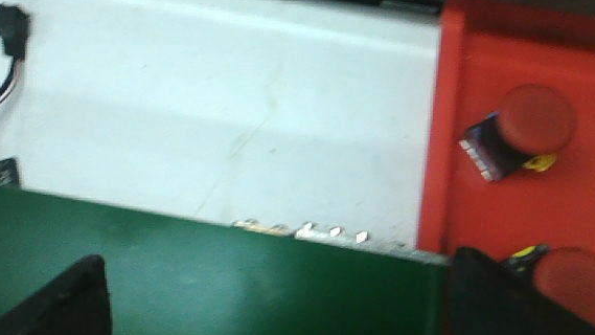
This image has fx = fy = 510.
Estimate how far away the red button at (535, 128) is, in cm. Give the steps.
Actual size ≈ 3.6 cm
Edge pixels: (535, 85), (535, 154)
Size in pixels = 154 - 85 = 69 px
Distance from the camera = focal length × actual size / size in pixels = 510 × 3.6 / 69 = 26.6 cm
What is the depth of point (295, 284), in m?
0.258
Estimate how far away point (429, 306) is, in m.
0.253
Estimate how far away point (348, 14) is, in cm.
36.8
